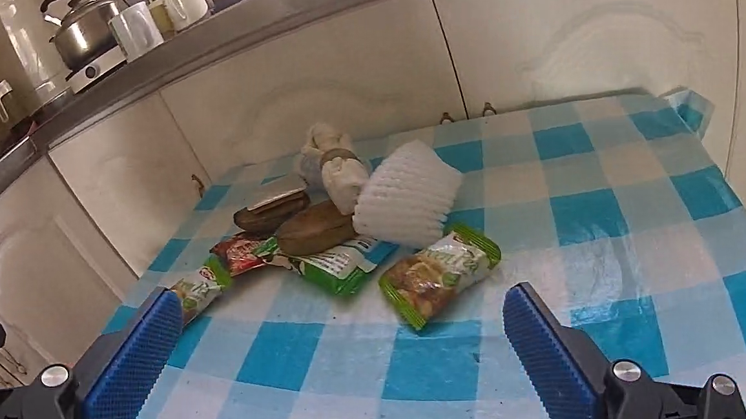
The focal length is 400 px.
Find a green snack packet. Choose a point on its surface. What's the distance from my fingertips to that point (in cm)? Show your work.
Where the fingertips would meet: at (349, 288), depth ~ 12.9 cm
Green snack packet: at (431, 276), depth ~ 25.5 cm
Forward = object depth - fingertip depth = 25.5 - 12.9 = 12.6 cm
Right of the fingertips ~ 5.6 cm
Down from the fingertips ~ 2.8 cm
Distance = sqrt(forward**2 + right**2 + down**2) = sqrt(12.6**2 + 5.6**2 + 2.8**2) = 14.1 cm
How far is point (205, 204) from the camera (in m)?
0.517
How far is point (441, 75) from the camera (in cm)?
44.1
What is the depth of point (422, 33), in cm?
41.6
